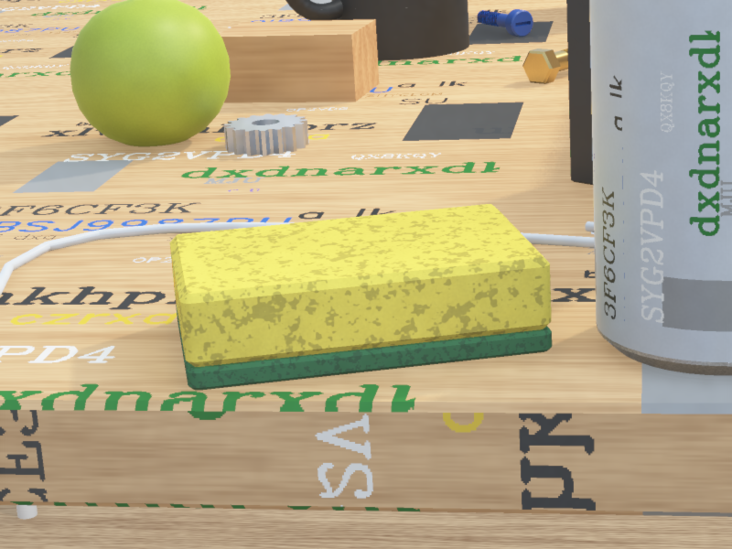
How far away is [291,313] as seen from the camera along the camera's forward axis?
42.1cm

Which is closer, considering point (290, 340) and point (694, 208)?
point (694, 208)

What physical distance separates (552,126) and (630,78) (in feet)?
1.001

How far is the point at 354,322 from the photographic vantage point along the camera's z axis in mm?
424

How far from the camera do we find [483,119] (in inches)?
28.56

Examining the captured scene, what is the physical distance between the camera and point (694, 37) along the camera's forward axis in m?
0.385

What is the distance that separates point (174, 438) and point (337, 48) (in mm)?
388

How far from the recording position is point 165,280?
1.703 ft

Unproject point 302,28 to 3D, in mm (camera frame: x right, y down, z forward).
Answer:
(-31, -118, 798)

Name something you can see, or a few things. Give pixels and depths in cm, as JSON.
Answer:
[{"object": "bolt", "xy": [511, 21], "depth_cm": 92.9}]

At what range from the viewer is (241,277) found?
1.403 feet

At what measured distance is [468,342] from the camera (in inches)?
16.95

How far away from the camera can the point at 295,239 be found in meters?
0.460

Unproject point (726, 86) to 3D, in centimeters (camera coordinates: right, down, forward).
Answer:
(8.4, -4.4, 38.6)

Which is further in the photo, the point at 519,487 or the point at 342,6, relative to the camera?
the point at 342,6

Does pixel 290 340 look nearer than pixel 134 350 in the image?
Yes

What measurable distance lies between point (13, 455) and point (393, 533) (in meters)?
1.840

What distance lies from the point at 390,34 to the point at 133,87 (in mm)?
239
